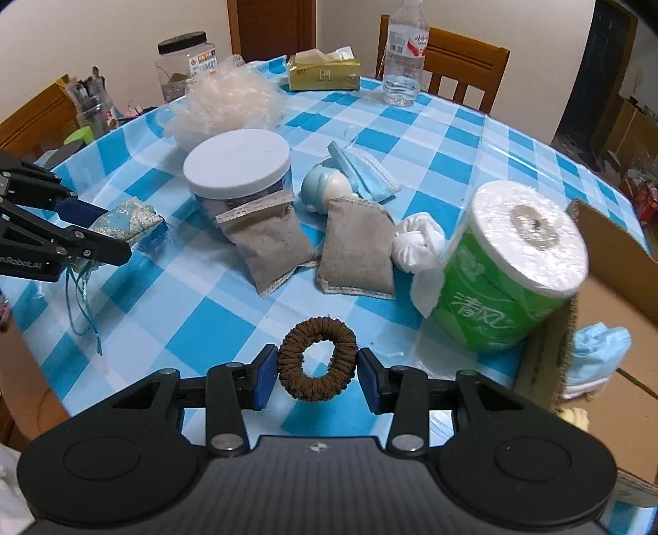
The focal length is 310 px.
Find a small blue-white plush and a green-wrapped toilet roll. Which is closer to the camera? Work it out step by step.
Small blue-white plush: at (323, 184), depth ≈ 26.5 cm
Green-wrapped toilet roll: at (515, 257), depth ≈ 14.7 cm
Depths: 14.7 < 26.5
Answer: green-wrapped toilet roll
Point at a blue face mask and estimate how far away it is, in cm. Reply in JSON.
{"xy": [371, 181], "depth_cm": 29.9}
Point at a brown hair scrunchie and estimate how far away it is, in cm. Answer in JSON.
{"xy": [302, 387], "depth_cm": 13.9}
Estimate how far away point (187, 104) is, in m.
0.27
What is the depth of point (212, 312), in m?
0.24
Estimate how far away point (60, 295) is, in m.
0.24
